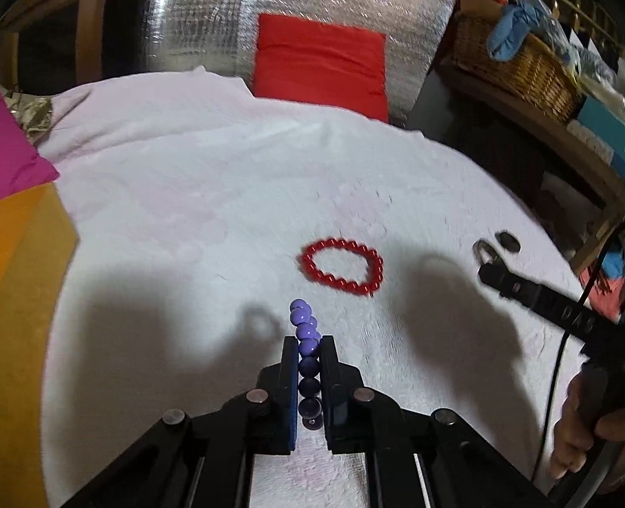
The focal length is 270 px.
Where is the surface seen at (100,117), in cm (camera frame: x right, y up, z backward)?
(-35.9, 24.6, -30.6)

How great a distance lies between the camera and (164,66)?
62.7 cm

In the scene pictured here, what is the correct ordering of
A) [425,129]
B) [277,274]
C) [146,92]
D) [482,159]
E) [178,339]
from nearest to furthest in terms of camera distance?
[178,339] < [277,274] < [146,92] < [482,159] < [425,129]

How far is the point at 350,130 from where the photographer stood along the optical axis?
0.474 meters

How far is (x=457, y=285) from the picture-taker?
230 millimetres

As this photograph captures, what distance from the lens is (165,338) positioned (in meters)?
0.141

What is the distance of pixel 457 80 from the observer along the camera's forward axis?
0.692 metres

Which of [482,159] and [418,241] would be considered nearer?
[418,241]

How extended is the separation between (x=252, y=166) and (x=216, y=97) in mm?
230

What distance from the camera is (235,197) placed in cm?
24.7

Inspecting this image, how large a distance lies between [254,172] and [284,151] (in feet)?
0.248

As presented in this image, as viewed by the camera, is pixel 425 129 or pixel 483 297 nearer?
pixel 483 297

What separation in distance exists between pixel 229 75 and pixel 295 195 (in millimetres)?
746

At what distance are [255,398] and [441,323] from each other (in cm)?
17.3

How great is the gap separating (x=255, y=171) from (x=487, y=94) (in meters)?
0.782

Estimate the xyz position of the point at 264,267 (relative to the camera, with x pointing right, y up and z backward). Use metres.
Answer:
(-0.036, -0.010, -0.198)

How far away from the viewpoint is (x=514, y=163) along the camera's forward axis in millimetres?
755

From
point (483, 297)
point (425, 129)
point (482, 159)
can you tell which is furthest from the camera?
point (425, 129)

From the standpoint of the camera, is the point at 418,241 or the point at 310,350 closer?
the point at 310,350

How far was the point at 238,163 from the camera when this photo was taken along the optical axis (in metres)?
0.297

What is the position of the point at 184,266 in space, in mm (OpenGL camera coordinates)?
(-94, -8, -181)

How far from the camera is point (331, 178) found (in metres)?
0.307

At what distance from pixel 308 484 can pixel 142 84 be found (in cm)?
59.8
